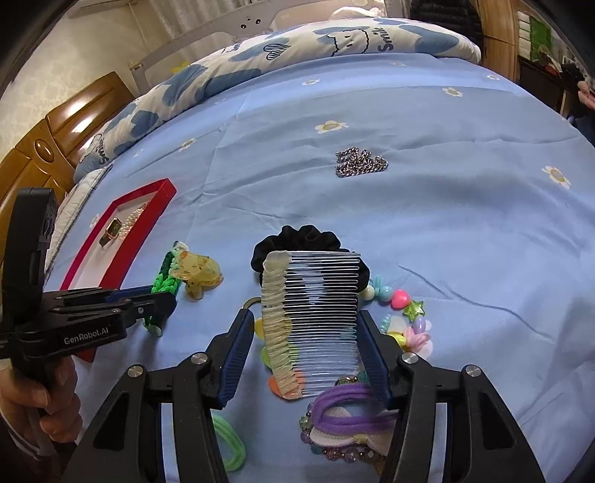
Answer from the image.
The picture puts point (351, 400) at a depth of 10 cm.
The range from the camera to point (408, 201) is 18 cm.
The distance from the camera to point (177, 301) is 18 cm.
